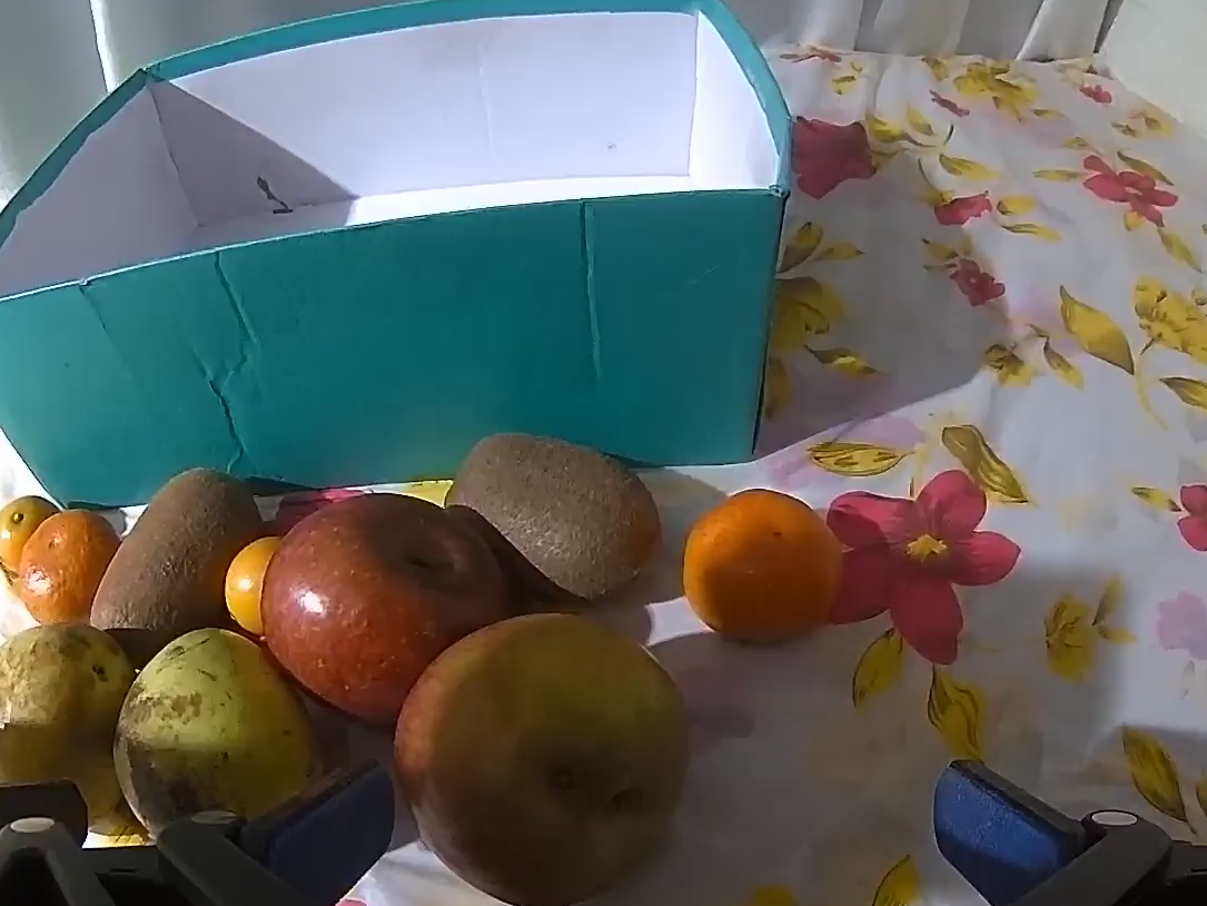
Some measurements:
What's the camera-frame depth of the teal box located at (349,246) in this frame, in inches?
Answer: 7.6 in from the camera.
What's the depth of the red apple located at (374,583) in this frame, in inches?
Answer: 7.5 in from the camera.
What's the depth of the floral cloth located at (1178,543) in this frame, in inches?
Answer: 10.6 in from the camera.
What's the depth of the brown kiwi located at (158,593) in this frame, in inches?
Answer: 8.6 in from the camera.
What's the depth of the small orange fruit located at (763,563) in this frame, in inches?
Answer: 8.9 in from the camera.
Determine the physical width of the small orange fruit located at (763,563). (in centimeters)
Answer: Probably around 4.4 cm.
